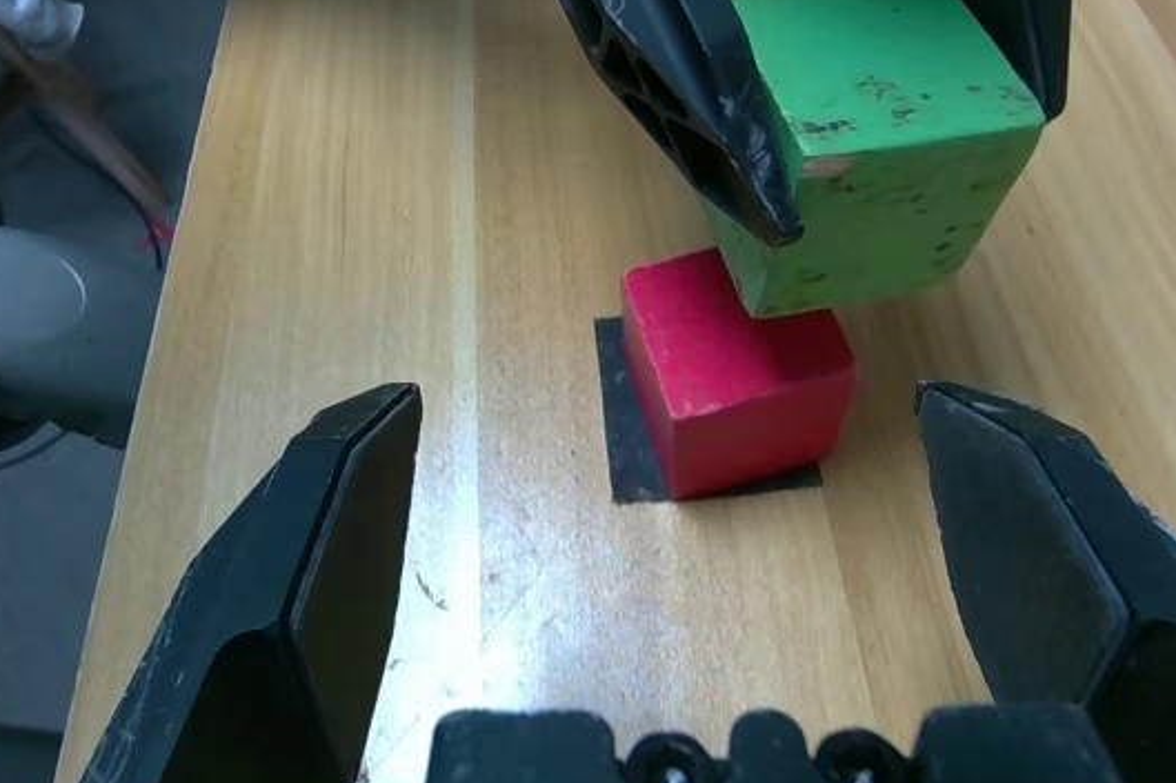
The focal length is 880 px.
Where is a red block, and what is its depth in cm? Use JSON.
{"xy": [736, 368], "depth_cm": 18.1}
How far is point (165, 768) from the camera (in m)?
0.067
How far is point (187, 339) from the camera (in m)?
0.247
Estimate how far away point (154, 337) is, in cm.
24.9
